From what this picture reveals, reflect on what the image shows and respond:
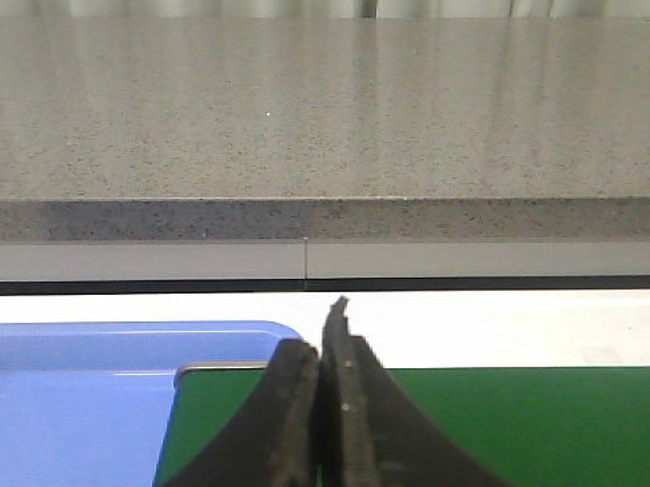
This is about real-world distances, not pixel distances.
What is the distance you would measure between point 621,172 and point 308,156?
0.28 m

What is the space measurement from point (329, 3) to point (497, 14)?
28.2cm

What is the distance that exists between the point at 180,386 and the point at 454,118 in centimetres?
44.1

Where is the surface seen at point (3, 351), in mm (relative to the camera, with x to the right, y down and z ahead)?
(-233, 78, 479)

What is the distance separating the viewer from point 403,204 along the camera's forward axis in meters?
0.54

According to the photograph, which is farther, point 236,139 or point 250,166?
point 236,139

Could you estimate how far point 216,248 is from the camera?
0.56 meters

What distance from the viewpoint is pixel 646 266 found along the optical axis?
585 millimetres

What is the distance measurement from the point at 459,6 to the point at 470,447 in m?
0.92

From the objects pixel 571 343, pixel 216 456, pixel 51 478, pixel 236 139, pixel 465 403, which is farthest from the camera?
pixel 236 139

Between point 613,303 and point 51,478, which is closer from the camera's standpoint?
point 51,478

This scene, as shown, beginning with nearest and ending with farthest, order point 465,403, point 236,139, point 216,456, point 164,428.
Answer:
point 216,456
point 465,403
point 164,428
point 236,139

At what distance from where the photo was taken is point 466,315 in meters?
0.56

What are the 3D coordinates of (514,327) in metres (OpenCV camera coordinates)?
(0.157, 0.069, 0.545)

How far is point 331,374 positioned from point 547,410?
11.93 inches

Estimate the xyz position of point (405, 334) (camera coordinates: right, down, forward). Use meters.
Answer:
(0.065, 0.074, 0.537)

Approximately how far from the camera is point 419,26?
106.2 cm

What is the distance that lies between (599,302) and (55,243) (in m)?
0.47

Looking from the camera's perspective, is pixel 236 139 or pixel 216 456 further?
pixel 236 139

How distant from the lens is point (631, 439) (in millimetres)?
352

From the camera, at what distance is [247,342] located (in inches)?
19.05

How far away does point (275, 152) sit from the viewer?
609 mm

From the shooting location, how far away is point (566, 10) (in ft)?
3.61
